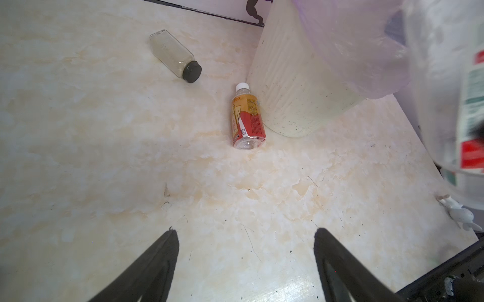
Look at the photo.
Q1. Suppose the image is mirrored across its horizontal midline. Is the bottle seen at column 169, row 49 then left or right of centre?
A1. Left.

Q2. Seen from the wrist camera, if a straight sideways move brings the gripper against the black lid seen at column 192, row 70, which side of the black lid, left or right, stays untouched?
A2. Left.

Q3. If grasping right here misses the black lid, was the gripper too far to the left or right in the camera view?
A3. Right.

